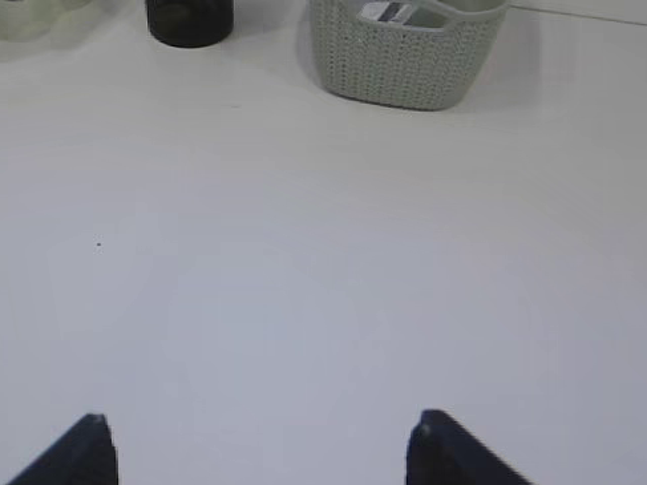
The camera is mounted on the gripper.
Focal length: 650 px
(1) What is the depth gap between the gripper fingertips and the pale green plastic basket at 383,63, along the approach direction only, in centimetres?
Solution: The pale green plastic basket at 383,63: 42.7 centimetres.
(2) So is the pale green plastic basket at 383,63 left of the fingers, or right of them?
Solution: Should be right.
